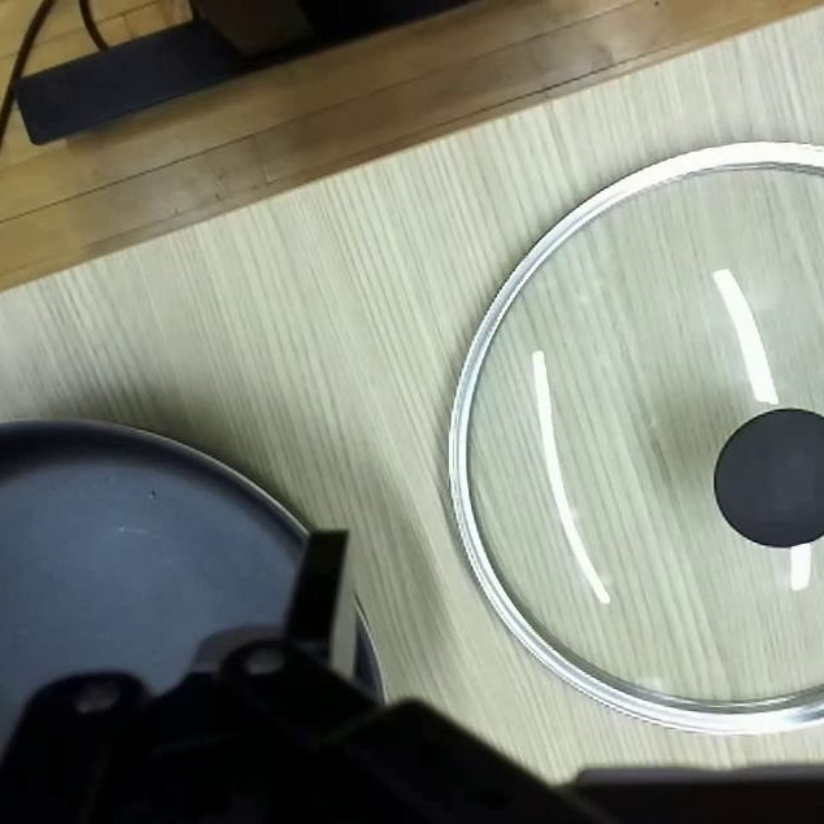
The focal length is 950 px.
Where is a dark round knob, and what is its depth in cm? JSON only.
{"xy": [788, 465], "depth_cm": 38.1}
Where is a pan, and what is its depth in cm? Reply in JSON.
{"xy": [55, 546], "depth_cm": 46.6}
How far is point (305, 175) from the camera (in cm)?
109.9
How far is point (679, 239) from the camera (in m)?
0.429
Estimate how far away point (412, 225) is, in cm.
43.1
